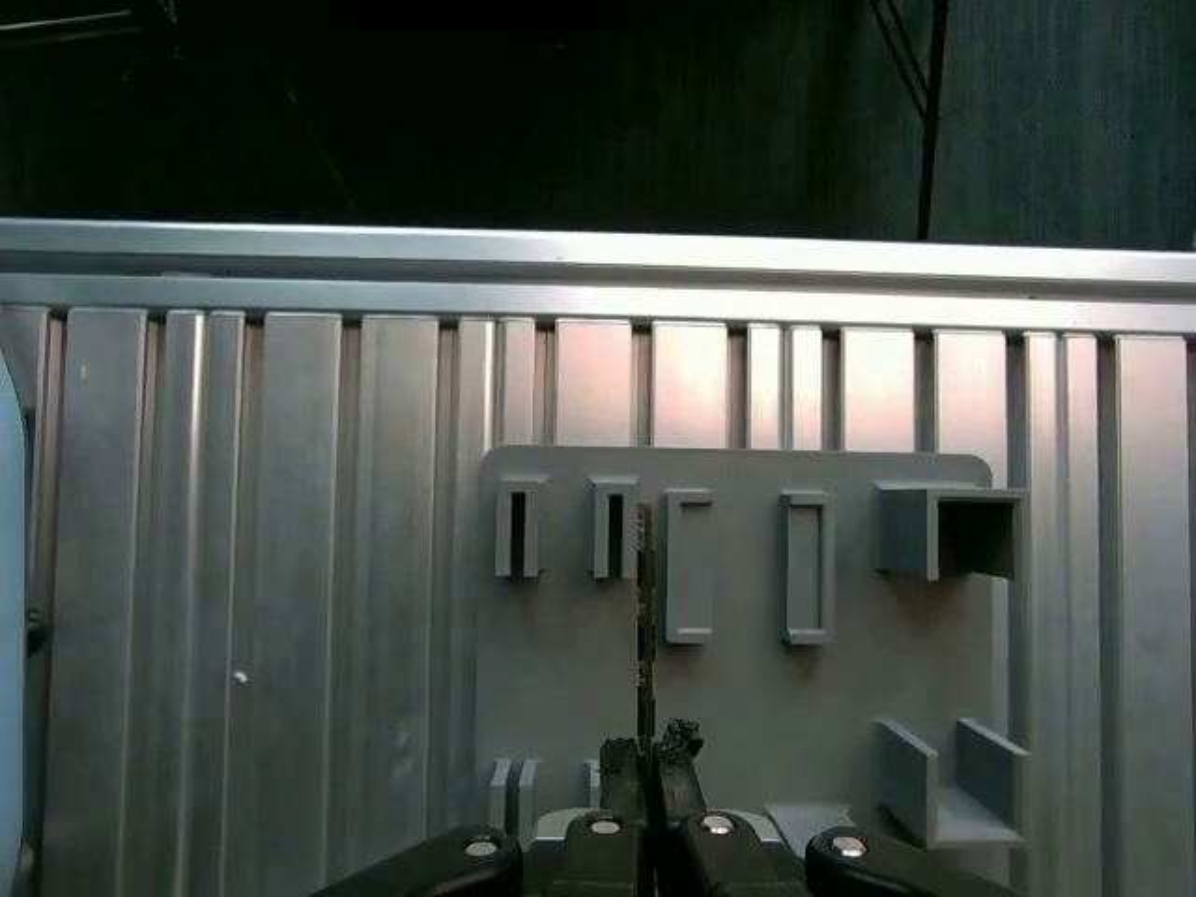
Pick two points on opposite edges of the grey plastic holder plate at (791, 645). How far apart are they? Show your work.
True size ≈ 20.6 cm
Opposite edges: (480, 637), (990, 647)
Apparent size = √((990 - 480)² + (647 - 637)²) = 510 px
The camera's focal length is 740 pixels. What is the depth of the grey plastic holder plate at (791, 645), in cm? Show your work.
Depth = focal length · true size / apparent size = 740 · 20.6 / 510 = 29.9 cm
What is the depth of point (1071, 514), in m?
0.309
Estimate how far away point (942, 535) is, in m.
0.300
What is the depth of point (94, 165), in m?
1.109
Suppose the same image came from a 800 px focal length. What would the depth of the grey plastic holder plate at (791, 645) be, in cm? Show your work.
Depth = focal length · true size / apparent size = 800 · 20.6 / 510 = 32.3 cm
